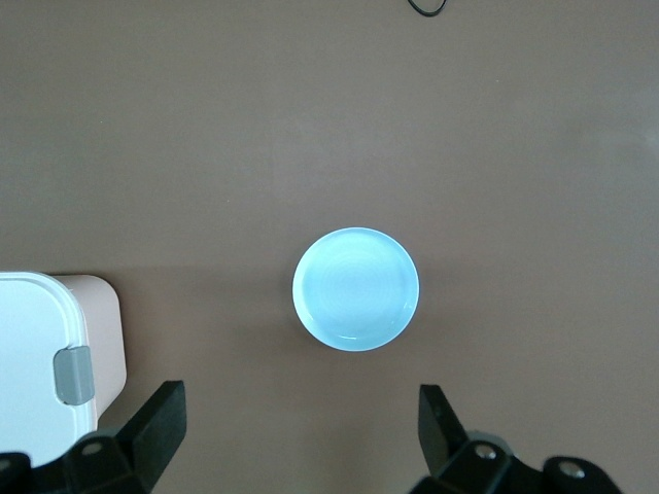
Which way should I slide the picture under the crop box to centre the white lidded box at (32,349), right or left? Right.
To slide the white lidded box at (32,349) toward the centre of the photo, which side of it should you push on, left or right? Left.
